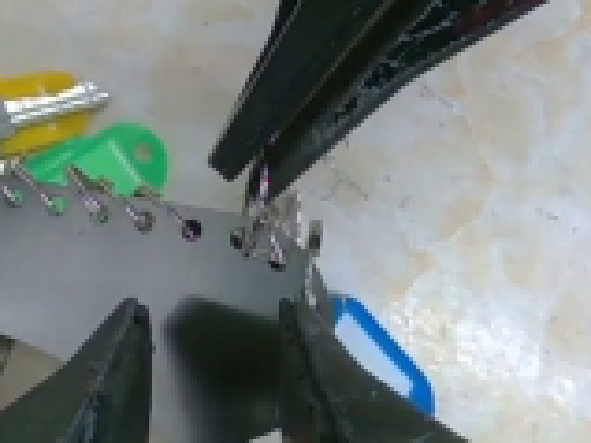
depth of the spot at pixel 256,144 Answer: About 142 millimetres
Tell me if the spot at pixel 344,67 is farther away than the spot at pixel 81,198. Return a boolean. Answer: False
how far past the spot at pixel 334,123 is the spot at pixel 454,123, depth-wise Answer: About 107 millimetres
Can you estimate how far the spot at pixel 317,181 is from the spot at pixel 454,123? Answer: About 46 millimetres
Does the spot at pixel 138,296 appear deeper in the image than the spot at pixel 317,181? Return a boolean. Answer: False
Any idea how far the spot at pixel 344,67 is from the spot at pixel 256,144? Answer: About 22 millimetres
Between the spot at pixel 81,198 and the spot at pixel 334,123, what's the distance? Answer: About 60 millimetres
